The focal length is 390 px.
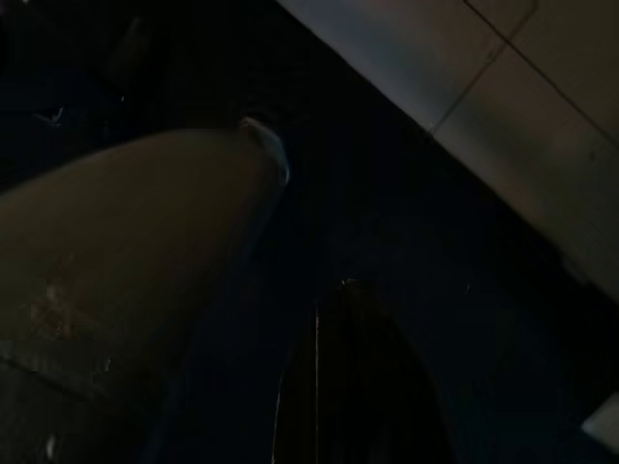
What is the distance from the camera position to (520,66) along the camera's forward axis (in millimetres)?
629

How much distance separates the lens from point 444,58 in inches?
24.39

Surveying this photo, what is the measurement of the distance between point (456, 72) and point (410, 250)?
0.975ft

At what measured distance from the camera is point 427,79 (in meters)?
0.622

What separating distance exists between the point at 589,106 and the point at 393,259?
0.416 m

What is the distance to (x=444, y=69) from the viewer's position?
622 millimetres

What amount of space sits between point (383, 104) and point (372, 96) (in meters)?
0.022

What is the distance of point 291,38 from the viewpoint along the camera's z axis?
596 millimetres

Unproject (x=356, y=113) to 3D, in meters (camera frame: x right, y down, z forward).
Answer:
(0.075, -0.179, 0.616)

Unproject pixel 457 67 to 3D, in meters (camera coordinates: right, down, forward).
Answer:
(0.239, -0.256, 0.623)

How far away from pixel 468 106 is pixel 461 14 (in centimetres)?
14.4

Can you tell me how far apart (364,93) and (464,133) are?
17.9 cm

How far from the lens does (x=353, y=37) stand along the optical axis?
0.604 metres

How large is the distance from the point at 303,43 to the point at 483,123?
1.044 feet

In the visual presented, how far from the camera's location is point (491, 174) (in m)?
0.646

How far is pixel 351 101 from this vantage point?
615 mm

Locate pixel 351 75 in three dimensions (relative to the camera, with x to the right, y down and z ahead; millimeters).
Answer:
(66, -236, 610)

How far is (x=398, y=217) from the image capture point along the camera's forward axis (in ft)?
2.108
